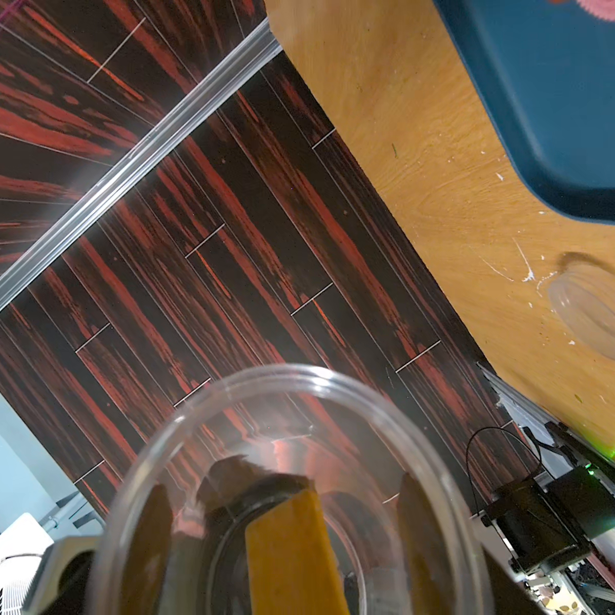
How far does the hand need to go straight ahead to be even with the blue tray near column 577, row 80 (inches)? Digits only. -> 4.6
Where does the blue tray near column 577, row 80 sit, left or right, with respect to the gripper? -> right
